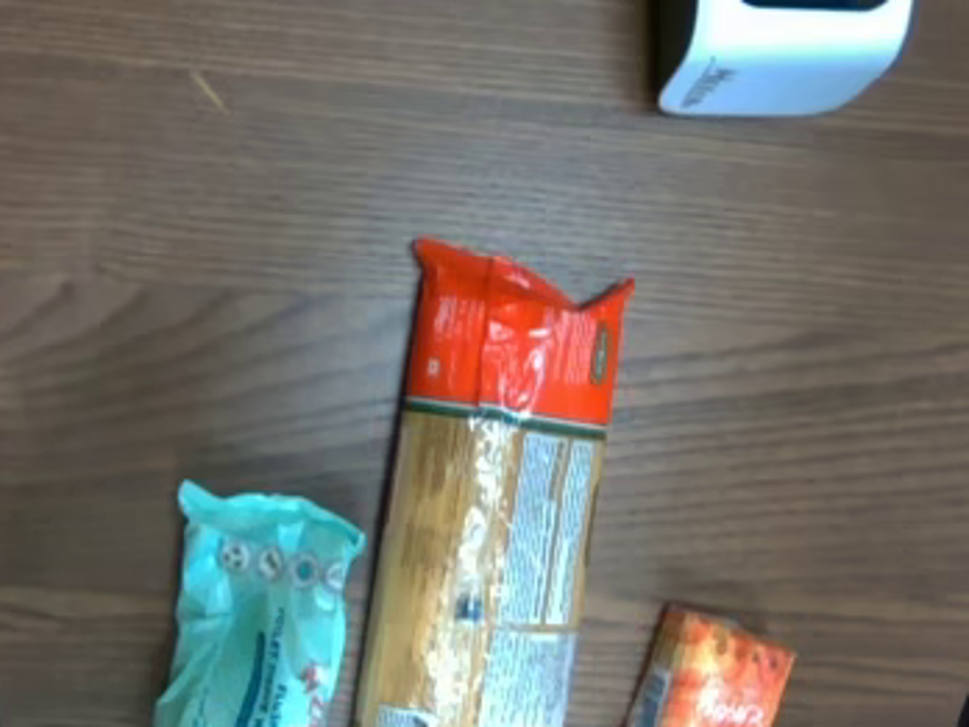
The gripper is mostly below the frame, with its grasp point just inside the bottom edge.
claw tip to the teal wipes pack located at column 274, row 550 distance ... 27.1 cm
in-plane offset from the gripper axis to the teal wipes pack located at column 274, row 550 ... 7.3 cm to the left, 13.5 cm down
